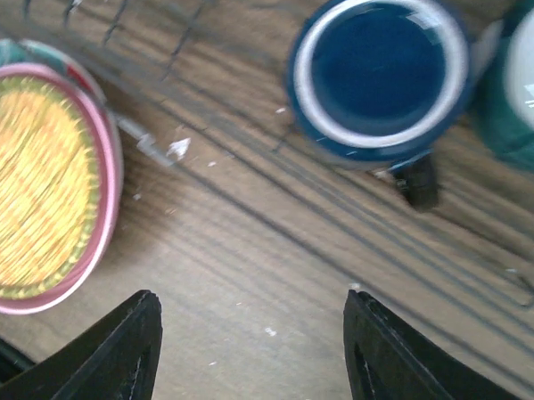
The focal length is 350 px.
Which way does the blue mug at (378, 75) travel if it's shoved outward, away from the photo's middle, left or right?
Right.
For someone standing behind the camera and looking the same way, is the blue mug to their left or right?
Right.
